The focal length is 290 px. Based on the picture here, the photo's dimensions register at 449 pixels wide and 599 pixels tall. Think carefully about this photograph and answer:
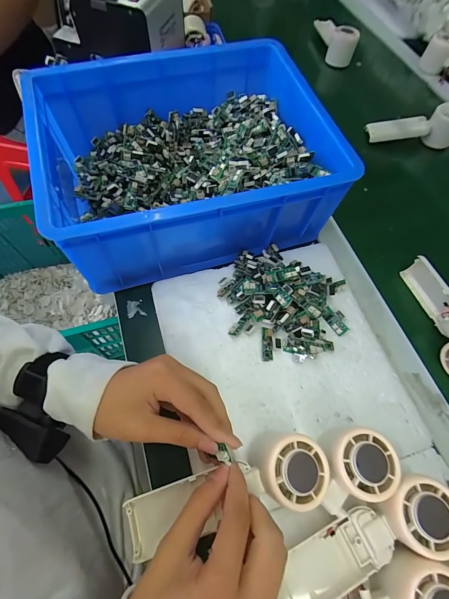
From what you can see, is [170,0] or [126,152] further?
[170,0]

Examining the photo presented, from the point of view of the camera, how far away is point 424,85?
0.660m

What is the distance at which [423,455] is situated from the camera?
0.297m

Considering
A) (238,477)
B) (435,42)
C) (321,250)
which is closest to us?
(238,477)

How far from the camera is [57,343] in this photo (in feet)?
0.976

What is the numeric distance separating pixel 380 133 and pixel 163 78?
38.4cm

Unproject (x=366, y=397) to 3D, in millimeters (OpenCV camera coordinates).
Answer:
(158, 108, 318)

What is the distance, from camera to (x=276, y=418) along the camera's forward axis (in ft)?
1.003

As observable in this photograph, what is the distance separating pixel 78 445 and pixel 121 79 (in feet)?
1.546

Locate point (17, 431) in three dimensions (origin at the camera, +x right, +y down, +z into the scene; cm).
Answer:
(-19.1, 12.2, 26.5)

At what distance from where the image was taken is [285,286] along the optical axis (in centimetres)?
33.5

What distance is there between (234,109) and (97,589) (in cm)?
57.2

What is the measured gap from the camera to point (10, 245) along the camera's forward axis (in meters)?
0.933

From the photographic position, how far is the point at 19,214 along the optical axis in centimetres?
85.8

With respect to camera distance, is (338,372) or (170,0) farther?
(170,0)

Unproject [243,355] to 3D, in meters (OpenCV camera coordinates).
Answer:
(0.022, 0.065, 0.331)

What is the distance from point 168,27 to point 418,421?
25.43 inches

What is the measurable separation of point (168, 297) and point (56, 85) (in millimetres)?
295

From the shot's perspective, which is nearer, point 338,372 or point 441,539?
point 441,539

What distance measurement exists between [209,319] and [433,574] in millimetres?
286

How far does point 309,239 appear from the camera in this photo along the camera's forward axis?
0.417 m

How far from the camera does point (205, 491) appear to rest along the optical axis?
0.701ft

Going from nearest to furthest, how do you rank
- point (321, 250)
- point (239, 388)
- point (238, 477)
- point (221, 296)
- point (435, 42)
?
point (238, 477) → point (239, 388) → point (221, 296) → point (321, 250) → point (435, 42)
